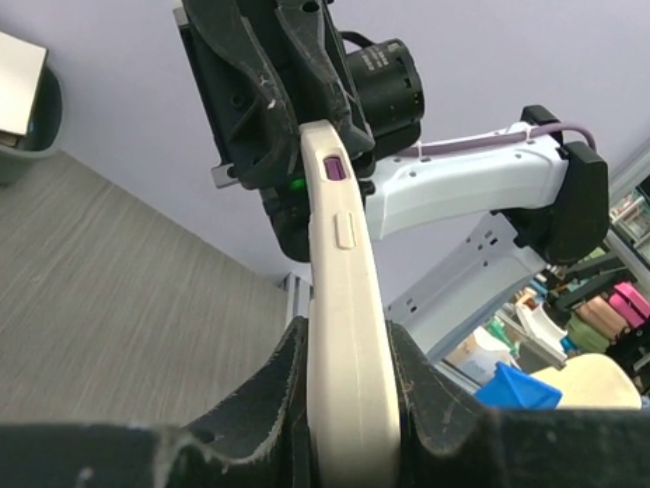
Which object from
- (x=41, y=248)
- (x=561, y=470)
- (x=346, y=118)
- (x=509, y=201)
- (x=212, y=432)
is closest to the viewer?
(x=561, y=470)

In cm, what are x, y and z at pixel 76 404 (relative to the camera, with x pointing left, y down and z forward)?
(21.4, 13.8, 48.4)

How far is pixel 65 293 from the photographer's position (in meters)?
0.57

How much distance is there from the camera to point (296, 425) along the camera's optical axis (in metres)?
0.08

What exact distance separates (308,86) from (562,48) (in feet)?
2.12

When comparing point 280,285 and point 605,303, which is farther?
point 605,303

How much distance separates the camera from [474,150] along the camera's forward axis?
0.43 m

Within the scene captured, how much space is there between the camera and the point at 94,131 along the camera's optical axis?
79.5 cm

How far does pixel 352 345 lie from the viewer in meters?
0.09

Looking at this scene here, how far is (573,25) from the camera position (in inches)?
28.28

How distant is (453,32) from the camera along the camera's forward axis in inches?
28.52

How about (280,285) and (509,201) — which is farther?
(280,285)

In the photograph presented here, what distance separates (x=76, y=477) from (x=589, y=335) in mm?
4700

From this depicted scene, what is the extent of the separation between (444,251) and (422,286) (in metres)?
0.35

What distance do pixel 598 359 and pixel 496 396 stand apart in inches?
57.54

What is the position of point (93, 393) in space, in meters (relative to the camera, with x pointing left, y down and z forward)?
(0.207, 0.134, 0.502)

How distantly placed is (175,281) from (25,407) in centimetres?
26.8

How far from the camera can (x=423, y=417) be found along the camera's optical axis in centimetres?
7.8

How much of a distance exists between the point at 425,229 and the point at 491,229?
35.4cm

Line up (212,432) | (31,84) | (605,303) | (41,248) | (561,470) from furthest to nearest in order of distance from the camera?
(605,303)
(31,84)
(41,248)
(212,432)
(561,470)

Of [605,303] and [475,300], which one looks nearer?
[475,300]

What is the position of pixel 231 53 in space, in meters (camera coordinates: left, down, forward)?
(0.037, -0.076, 0.226)

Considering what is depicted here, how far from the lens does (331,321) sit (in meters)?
0.10
